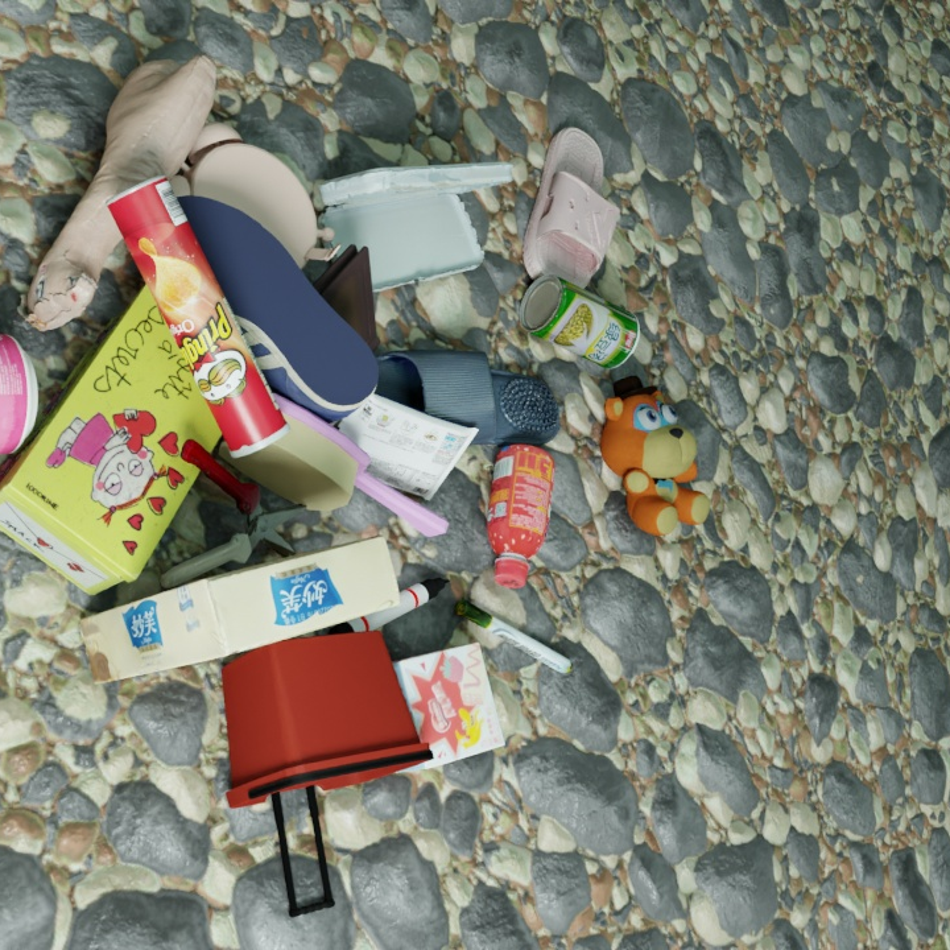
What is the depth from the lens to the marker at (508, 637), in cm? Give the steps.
Edges: (456, 603), (571, 670)
Real size across the view ≈ 12.9 cm
Apparent size = √((571 − 456)² + (670 − 603)²) = 133 px
Focal length ≈ 1210 px
Depth = focal length × real size / apparent size = 1210 × 12.9 / 133 = 117.4 cm
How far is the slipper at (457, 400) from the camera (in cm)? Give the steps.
Edges: (379, 356), (556, 433)
Real size across the view ≈ 19.0 cm
Apparent size = √((556 − 379)² + (433 − 356)²) = 193 px
Depth = focal length × real size / apparent size = 1210 × 19.0 / 193 = 119.1 cm
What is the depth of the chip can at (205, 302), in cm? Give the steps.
Edges: (135, 184), (264, 449)
Real size across the view ≈ 22.4 cm
Apparent size = √((264 − 135)² + (449 − 184)²) = 295 px
Depth = focal length × real size / apparent size = 1210 × 22.4 / 295 = 91.9 cm
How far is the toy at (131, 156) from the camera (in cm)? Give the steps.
Edges: (186, 61), (50, 330)
Real size across the view ≈ 24.9 cm
Apparent size = √((186 − 50)² + (330 − 61)²) = 301 px
Depth = focal length × real size / apparent size = 1210 × 24.9 / 301 = 100.1 cm
